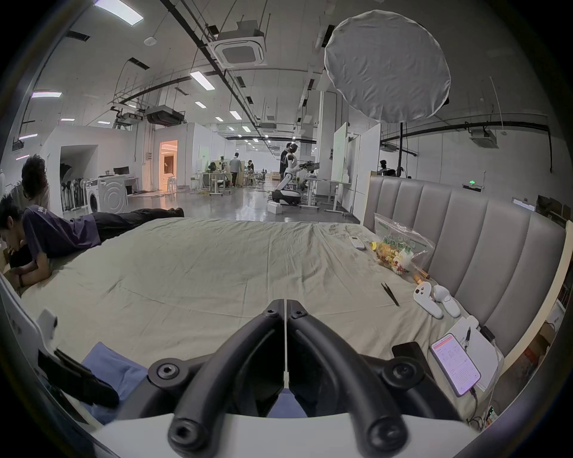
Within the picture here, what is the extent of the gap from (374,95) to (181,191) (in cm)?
679.7

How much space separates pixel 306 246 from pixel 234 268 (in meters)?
0.338

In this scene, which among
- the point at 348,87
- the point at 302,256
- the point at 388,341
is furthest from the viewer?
the point at 348,87

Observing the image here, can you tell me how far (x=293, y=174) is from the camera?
3958 mm

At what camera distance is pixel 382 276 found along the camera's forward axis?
1.708ft

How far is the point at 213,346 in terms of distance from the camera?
0.255 m

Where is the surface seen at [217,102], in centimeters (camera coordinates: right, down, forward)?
(-298.6, -545.6, 554.6)

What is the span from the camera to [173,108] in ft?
15.526

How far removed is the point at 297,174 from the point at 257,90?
4.874 metres

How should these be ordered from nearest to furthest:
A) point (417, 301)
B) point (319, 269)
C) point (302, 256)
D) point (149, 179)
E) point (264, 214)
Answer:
point (417, 301) < point (319, 269) < point (302, 256) < point (264, 214) < point (149, 179)

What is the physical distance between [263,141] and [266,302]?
7.462 m

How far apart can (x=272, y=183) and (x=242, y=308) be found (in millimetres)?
6687

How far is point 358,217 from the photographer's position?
10.197 feet

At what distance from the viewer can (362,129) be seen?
5.459 metres

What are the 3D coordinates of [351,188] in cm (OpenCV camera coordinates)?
(145.4, -92.5, 357.7)

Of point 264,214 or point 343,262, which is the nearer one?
point 343,262

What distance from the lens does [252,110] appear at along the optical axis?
6.491 meters

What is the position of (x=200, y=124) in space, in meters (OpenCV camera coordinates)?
(-3.889, -4.748, 6.081)

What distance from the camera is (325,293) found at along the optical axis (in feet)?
1.450

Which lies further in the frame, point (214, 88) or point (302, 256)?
point (214, 88)

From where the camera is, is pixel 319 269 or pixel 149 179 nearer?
pixel 319 269

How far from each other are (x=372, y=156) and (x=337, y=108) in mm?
4034

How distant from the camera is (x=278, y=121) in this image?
22.434 feet
